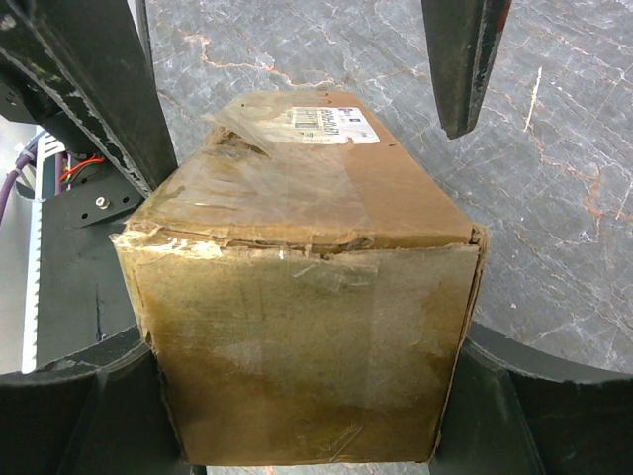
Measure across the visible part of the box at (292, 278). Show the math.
Physical size ≈ 7.1 cm
Edges: (125, 278), (479, 278)
Apparent size = 479 - 125 = 354 px
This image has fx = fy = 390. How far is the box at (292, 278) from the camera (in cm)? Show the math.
Depth = focal length · physical size / apparent size = 390 · 7.1 / 354 = 7.8 cm
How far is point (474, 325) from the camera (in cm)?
9.7
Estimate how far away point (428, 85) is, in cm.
33.2
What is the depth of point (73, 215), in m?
0.342
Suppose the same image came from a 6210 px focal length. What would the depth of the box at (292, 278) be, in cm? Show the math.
Depth = focal length · physical size / apparent size = 6210 · 7.1 / 354 = 124.6 cm
